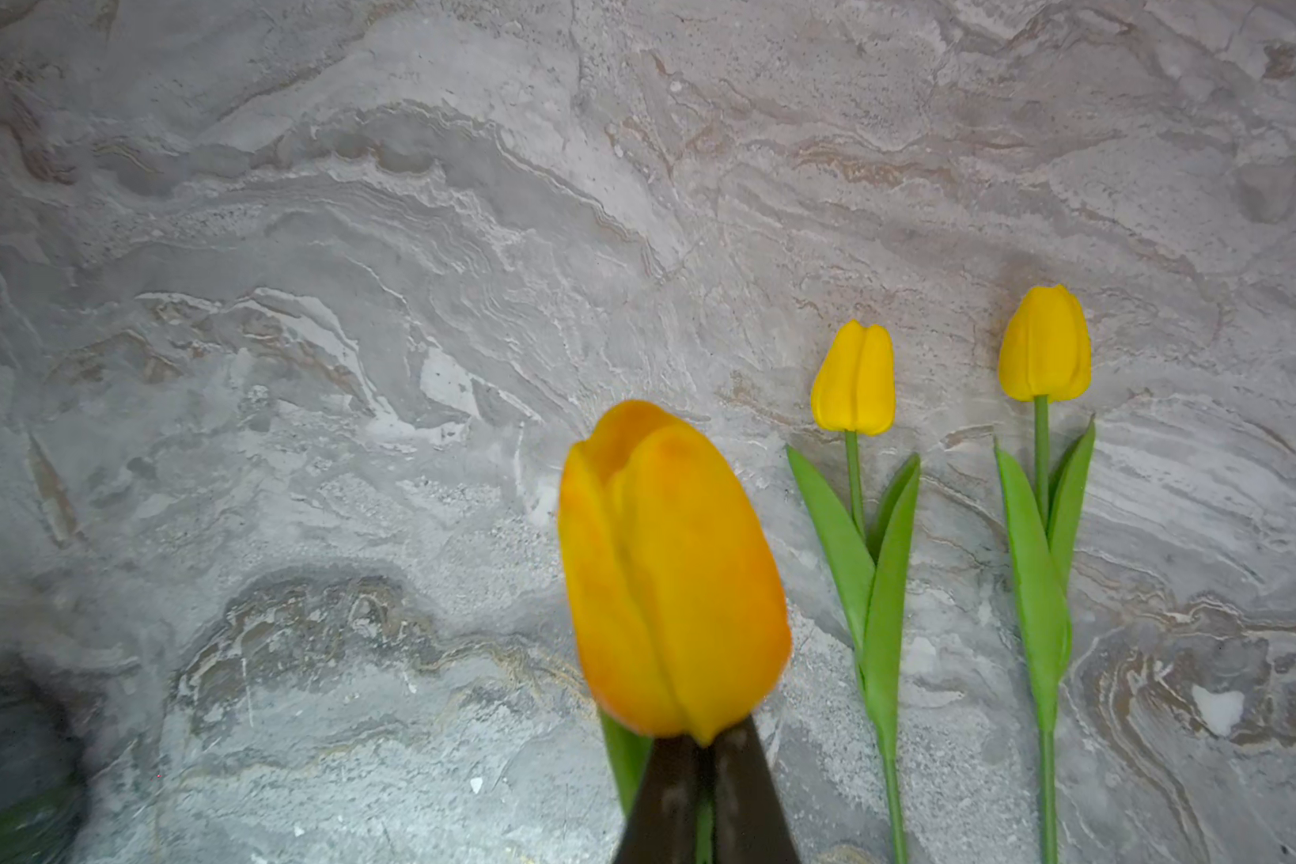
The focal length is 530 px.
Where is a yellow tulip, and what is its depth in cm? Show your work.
Position in the image: (853, 399)
Endpoints: (853, 320), (853, 430)
Apparent size = 430 - 320 = 110 px
Real size: about 4.2 cm
Depth = focal length * real size / apparent size = 530 * 4.2 / 110 = 20.2 cm
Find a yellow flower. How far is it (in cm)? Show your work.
Position in the image: (1048, 353)
Endpoints: (1044, 287), (1044, 394)
Apparent size = 394 - 287 = 107 px
Real size: about 4.2 cm
Depth = focal length * real size / apparent size = 530 * 4.2 / 107 = 20.8 cm
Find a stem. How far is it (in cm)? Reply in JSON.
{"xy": [853, 452], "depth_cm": 22.3}
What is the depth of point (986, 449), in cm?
23.9
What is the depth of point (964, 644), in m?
0.229
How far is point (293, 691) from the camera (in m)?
0.232
